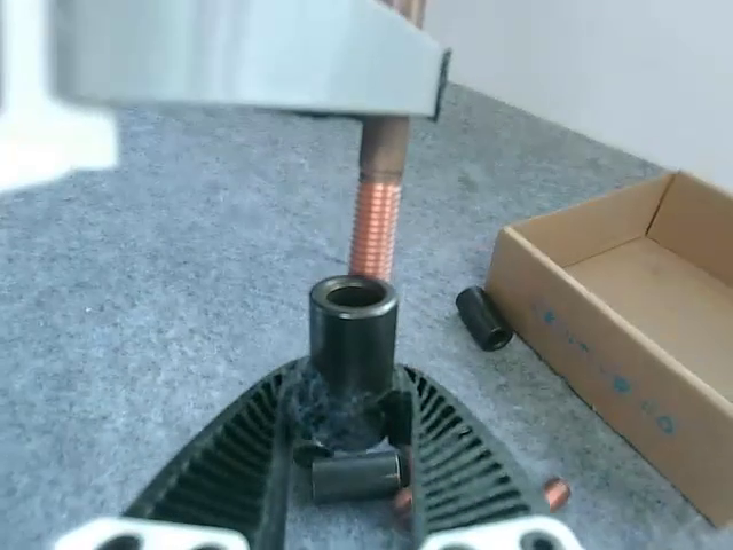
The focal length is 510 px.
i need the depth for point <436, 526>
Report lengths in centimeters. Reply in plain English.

The z-distance from the camera to point <436, 526> is 8.0 cm.

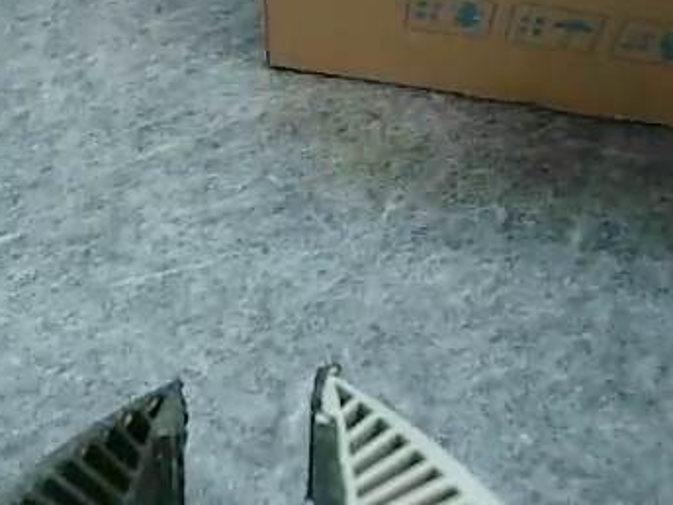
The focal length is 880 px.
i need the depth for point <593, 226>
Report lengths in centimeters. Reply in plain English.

The z-distance from the camera to point <593, 226> is 20.1 cm.

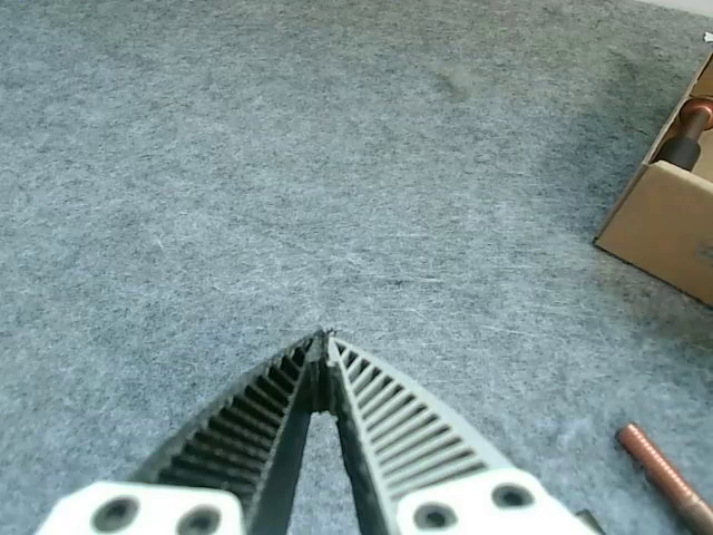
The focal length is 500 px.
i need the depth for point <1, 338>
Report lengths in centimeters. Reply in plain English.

The z-distance from the camera to point <1, 338> is 20.4 cm.

